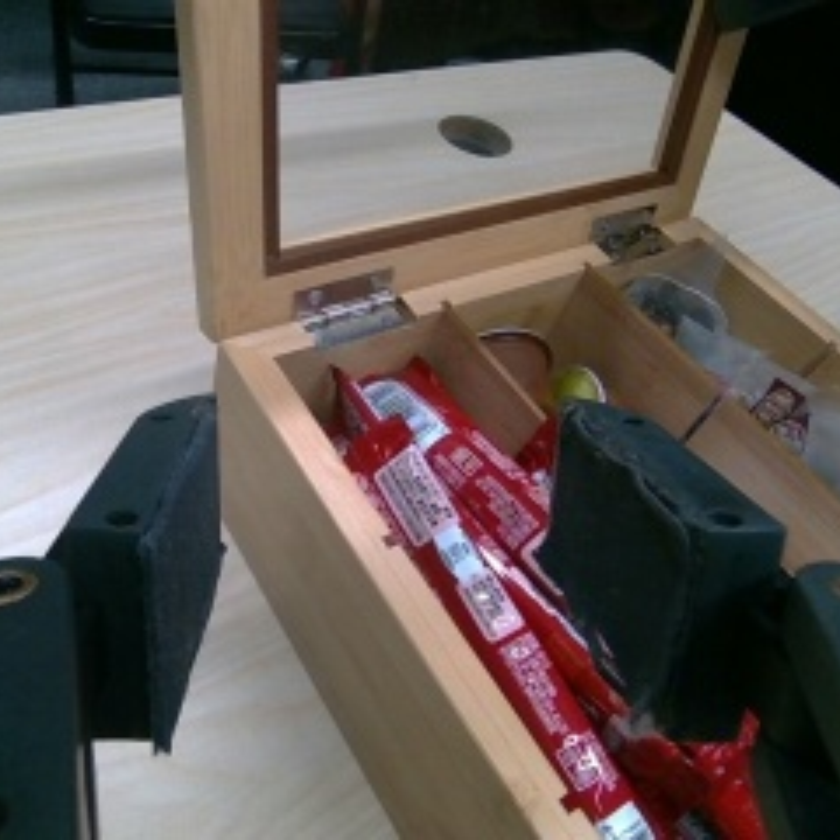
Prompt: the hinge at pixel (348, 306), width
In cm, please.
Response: Approx. 1.9 cm

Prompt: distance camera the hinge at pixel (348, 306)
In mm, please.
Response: Approx. 247 mm

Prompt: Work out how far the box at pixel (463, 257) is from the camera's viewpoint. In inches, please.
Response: Approx. 10.5 in

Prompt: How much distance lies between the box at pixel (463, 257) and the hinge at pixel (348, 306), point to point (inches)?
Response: Approx. 1.9 in

